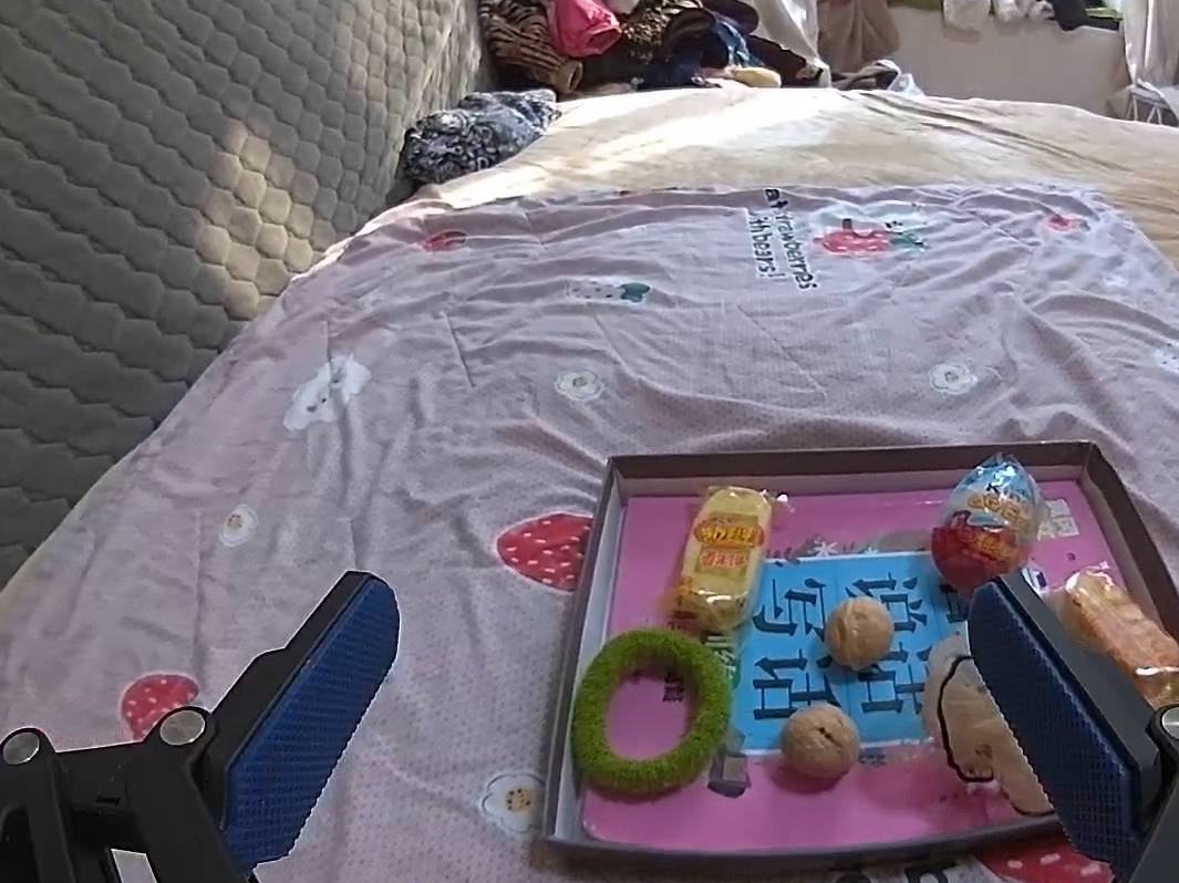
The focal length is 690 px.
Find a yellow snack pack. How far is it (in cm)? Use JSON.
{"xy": [723, 558], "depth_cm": 33.7}
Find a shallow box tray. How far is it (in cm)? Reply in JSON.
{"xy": [590, 619], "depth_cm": 32.3}
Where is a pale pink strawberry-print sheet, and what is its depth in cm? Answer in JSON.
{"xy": [701, 331], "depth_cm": 54.6}
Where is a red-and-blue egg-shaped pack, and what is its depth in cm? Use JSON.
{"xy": [991, 525], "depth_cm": 31.0}
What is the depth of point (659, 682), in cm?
30.6
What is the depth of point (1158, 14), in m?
1.998
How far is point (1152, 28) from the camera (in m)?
2.027
